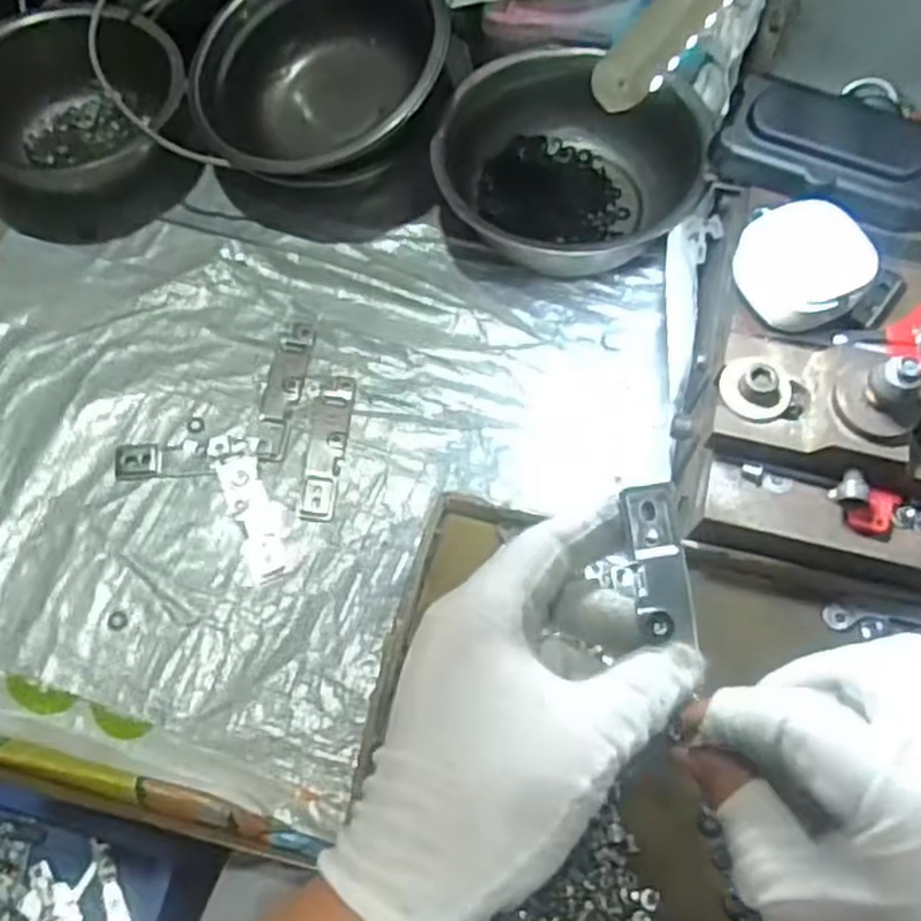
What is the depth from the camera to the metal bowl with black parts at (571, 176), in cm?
51.9
